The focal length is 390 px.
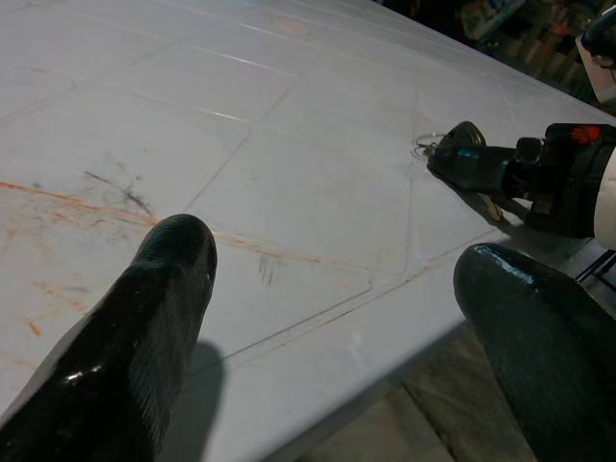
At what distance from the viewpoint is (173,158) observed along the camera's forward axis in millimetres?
210

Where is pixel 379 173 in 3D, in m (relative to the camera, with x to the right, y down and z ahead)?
(0.044, -0.037, 0.255)

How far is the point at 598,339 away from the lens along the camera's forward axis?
6.1 cm

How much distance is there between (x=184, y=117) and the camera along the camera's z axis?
0.804 feet

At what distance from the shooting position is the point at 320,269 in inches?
6.93

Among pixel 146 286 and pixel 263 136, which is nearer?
pixel 146 286

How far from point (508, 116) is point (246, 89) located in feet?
0.945

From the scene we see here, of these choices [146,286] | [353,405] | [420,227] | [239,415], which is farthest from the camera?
[420,227]

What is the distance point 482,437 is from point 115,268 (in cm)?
99.6

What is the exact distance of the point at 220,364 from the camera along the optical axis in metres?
0.131

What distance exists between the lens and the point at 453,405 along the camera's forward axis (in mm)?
930

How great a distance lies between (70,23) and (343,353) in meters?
0.340

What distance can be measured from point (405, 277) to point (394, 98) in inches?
9.30

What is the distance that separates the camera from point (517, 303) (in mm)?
78

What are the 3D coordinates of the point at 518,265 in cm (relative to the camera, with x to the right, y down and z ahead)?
(4.4, 0.7, 8.2)

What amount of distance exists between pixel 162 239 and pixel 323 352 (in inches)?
3.24

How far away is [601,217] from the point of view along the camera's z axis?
19.2cm

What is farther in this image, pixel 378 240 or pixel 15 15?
pixel 15 15

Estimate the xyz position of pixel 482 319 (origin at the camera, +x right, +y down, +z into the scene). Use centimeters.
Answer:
(4.0, 2.1, 9.1)

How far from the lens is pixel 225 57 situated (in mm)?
341

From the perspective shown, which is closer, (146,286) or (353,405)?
(146,286)

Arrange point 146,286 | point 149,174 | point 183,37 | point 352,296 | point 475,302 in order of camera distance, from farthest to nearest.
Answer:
1. point 183,37
2. point 149,174
3. point 352,296
4. point 475,302
5. point 146,286

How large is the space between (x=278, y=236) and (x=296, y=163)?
6.9 centimetres
